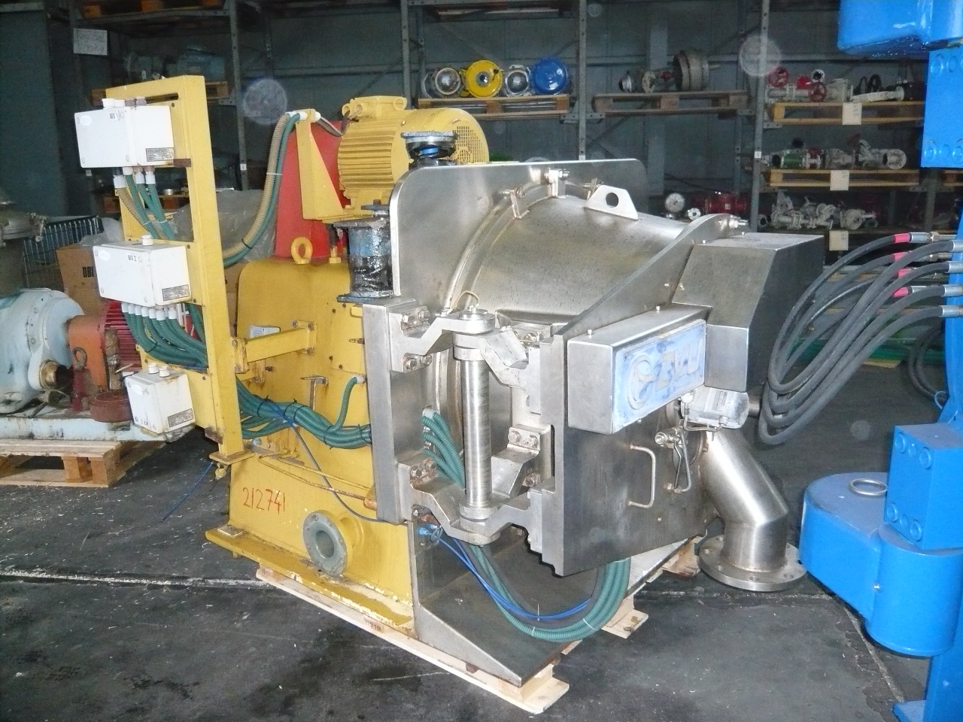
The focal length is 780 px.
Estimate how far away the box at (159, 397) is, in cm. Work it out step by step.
Endpoints: (146, 371), (158, 433)
Actual size ≈ 18.4 cm
Size in the image = √((158 − 146)² + (433 − 371)²) = 63 px
Depth = focal length × actual size ÷ size in the image = 780 × 18.4 ÷ 63 = 227.8 cm
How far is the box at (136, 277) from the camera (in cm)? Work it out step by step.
Endpoints: (95, 272), (188, 272)
Actual size ≈ 25.9 cm
Size in the image = 188 − 95 = 93 px
Depth = focal length × actual size ÷ size in the image = 780 × 25.9 ÷ 93 = 217.2 cm
